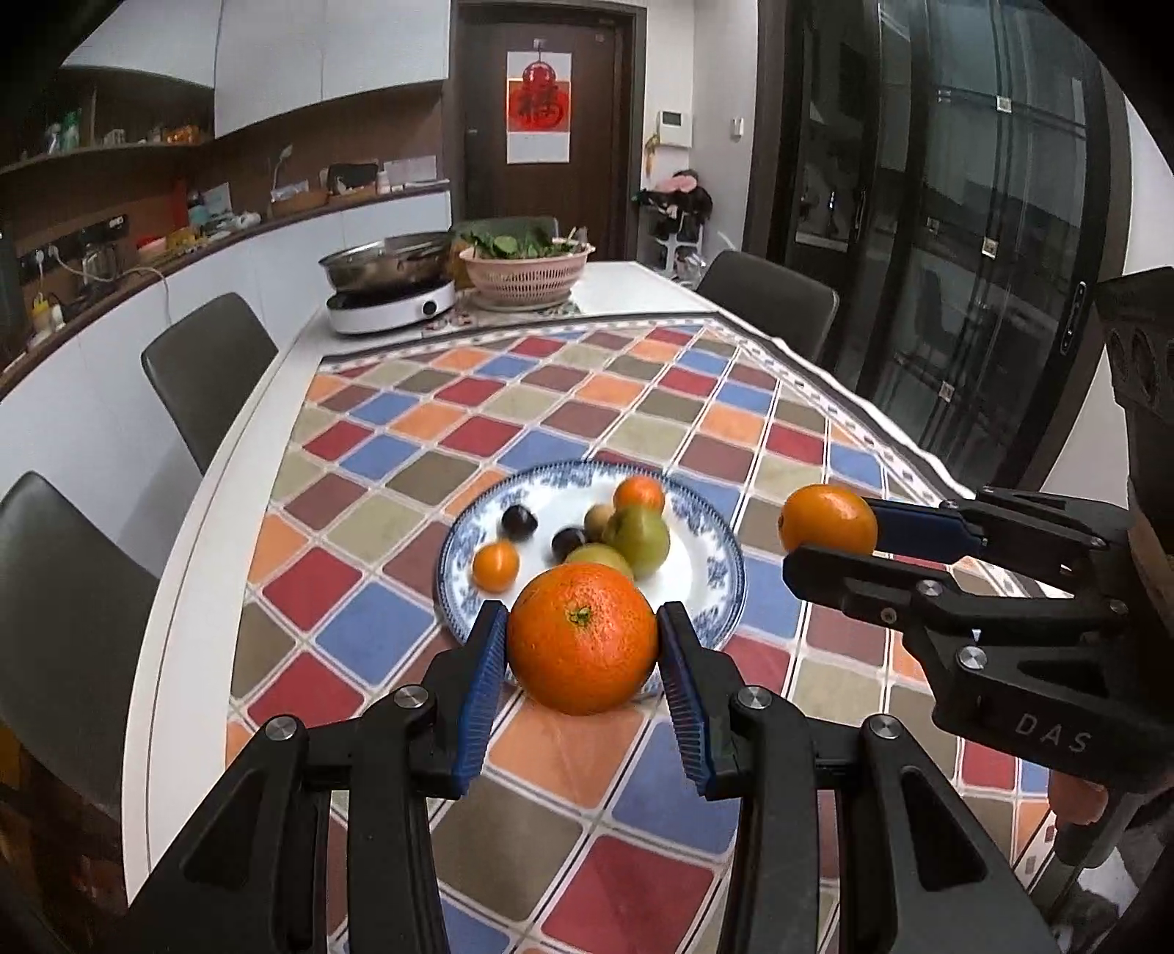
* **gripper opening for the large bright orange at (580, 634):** 37 millimetres.
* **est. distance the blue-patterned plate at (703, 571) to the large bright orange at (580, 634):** 229 millimetres.
